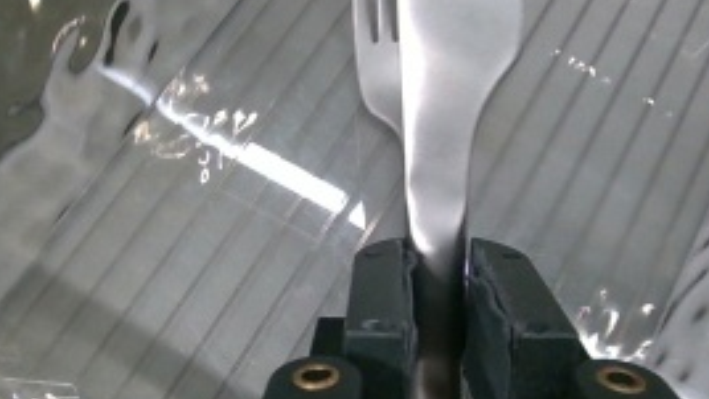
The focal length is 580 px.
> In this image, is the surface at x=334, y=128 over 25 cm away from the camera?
no
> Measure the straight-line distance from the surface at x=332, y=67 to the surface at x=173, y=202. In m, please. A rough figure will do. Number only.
0.06
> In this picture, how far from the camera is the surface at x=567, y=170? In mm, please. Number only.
161
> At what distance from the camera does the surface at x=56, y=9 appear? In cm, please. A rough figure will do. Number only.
12
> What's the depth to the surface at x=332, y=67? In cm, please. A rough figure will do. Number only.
17
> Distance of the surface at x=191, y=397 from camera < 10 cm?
no
